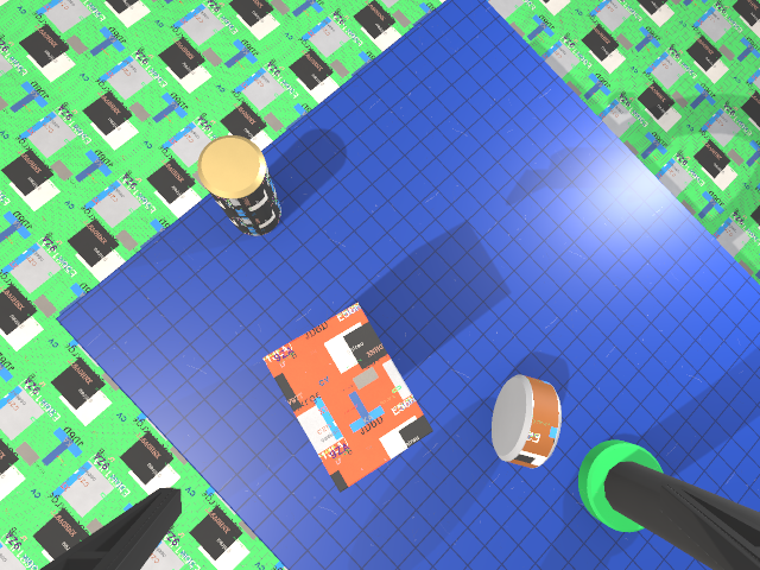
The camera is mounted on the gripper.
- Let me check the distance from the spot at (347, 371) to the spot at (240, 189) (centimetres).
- 18 cm
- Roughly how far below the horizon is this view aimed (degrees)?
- 80 deg
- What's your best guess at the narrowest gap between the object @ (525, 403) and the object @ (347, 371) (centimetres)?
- 12 cm
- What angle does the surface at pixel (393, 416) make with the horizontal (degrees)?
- 0 deg
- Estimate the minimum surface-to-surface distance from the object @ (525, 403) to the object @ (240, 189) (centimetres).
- 29 cm
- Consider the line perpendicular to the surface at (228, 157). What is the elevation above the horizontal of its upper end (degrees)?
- 90 deg
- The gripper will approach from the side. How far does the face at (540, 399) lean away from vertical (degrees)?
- 56 deg
